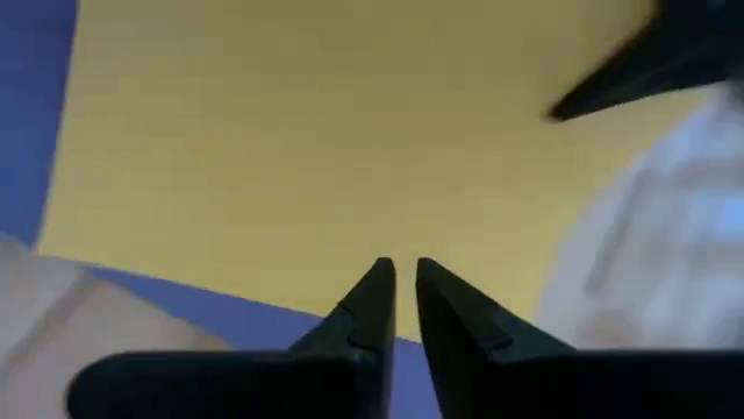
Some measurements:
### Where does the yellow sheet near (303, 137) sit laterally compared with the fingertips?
left by 2.1 inches

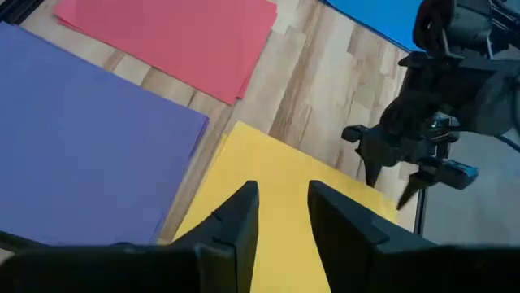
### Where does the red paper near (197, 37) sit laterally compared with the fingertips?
left by 5.0 inches

